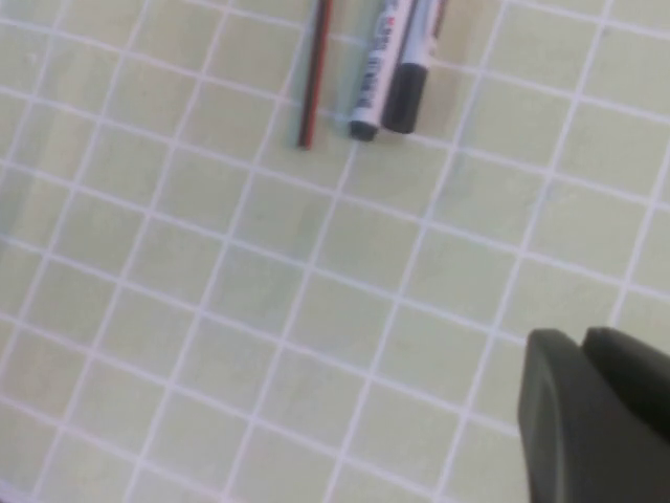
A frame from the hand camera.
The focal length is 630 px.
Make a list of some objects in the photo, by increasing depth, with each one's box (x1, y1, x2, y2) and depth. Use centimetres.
white marker: [383, 0, 447, 134]; 31.4 cm
white marker: [350, 0, 415, 141]; 31.8 cm
brown pencil: [298, 0, 333, 150]; 33.7 cm

